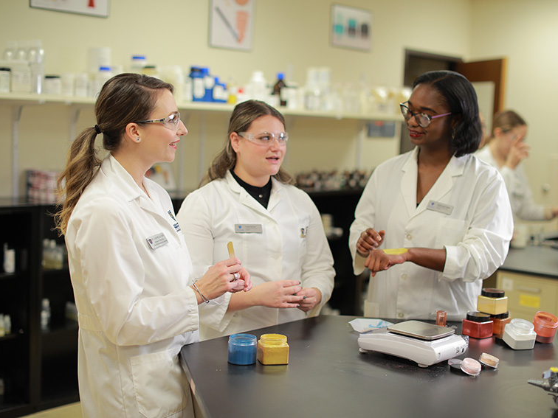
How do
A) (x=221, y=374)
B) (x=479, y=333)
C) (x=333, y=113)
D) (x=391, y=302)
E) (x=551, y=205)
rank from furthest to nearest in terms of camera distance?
1. (x=551, y=205)
2. (x=333, y=113)
3. (x=391, y=302)
4. (x=479, y=333)
5. (x=221, y=374)

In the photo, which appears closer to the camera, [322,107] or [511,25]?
[322,107]

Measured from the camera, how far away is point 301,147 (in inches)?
190

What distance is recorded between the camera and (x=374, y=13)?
5288mm

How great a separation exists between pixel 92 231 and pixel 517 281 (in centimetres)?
271

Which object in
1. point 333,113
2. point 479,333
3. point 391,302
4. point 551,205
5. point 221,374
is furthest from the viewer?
point 551,205

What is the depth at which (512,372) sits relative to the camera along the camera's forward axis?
5.33ft

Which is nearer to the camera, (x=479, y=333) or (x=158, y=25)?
(x=479, y=333)

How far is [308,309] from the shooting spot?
2196 mm

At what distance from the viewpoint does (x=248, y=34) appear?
14.4 ft

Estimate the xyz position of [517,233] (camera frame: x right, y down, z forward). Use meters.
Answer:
(1.68, 0.17, 3.97)

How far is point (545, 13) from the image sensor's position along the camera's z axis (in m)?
6.03

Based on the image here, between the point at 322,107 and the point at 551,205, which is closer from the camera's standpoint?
the point at 322,107

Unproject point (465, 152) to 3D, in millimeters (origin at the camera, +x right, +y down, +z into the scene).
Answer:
(744, -227, 2253)

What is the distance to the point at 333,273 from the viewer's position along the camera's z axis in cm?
241

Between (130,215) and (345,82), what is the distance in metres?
3.85

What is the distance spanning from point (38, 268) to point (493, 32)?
214 inches

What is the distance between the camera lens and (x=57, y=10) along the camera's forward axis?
11.3ft

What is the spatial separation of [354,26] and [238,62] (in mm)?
1380

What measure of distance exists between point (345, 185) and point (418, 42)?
192cm

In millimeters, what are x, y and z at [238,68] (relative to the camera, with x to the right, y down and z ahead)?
(-308, -1075, 4353)

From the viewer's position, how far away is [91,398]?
1.66 meters

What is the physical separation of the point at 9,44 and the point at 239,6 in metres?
1.75
